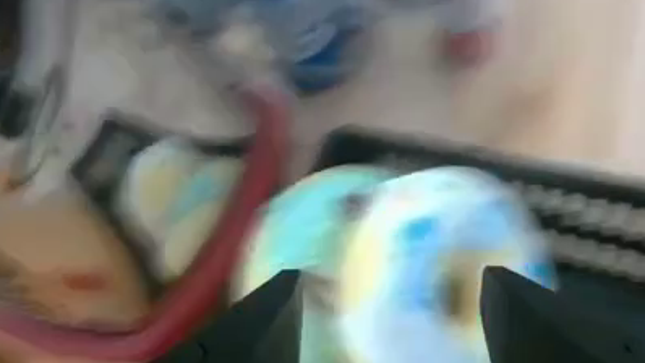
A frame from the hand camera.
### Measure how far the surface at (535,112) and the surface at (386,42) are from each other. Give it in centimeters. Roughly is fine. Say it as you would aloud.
Ten centimetres

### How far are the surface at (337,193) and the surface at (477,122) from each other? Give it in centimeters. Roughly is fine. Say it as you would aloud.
Eleven centimetres

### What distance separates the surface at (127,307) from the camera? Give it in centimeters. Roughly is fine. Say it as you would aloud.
Sixteen centimetres

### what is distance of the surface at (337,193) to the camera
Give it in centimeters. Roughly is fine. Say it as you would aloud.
Seventeen centimetres

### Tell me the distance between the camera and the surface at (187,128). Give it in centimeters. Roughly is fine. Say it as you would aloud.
Eighteen centimetres

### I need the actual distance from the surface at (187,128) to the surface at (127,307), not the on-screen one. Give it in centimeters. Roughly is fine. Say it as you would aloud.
Six centimetres

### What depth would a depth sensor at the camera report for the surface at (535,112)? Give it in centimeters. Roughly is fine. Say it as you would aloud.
Twenty-four centimetres

